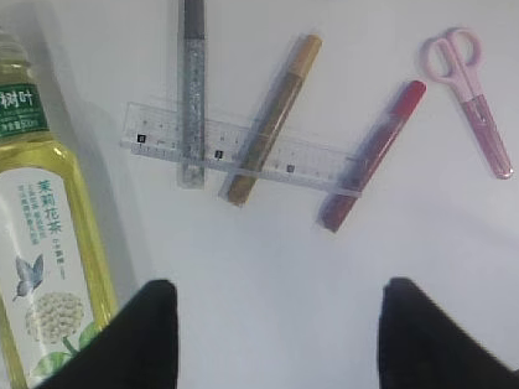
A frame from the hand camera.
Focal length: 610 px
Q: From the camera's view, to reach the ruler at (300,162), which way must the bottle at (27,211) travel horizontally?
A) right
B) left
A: A
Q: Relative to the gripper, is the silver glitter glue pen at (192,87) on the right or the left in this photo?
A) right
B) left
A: B
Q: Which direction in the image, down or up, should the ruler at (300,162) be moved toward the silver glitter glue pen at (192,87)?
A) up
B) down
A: A
